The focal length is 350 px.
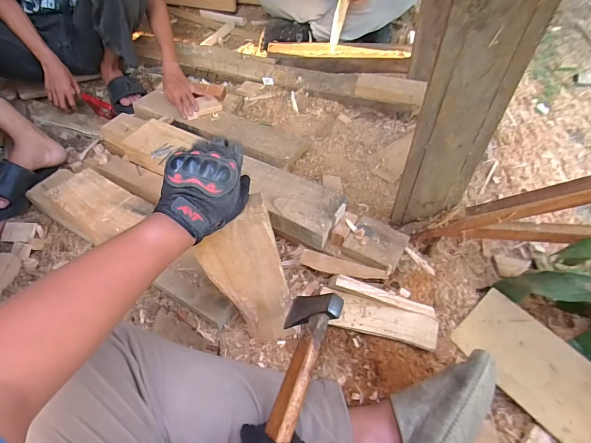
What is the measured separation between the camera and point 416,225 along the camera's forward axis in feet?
2.481

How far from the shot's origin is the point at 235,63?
48.15 inches

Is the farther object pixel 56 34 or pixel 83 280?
pixel 56 34

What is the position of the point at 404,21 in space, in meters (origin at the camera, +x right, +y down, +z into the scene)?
(0.474, -0.884, 1.623)

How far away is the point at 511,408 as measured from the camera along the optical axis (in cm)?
66.5

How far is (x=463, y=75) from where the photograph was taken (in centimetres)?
51.9

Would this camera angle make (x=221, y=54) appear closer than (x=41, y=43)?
No

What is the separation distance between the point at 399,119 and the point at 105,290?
108.1cm

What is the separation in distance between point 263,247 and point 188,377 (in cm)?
20.2

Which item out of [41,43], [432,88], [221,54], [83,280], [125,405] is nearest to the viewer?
[83,280]

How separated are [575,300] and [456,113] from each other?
53.8 cm

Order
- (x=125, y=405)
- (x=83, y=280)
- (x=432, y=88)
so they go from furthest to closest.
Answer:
(x=432, y=88) > (x=125, y=405) > (x=83, y=280)

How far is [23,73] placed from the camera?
100.7cm

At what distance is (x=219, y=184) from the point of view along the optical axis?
0.437 meters

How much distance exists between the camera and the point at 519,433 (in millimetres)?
634

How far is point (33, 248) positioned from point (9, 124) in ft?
1.099

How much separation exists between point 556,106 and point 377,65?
50.26 inches

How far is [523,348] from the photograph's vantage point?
740 millimetres

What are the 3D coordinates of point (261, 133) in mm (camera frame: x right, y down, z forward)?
(-99, -249, 992)

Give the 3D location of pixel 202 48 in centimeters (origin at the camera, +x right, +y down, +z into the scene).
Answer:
(-33.9, -62.4, 124.4)

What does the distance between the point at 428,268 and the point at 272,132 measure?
1.771 feet

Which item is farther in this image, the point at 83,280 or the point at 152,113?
the point at 152,113

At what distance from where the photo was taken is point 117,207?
0.721 metres
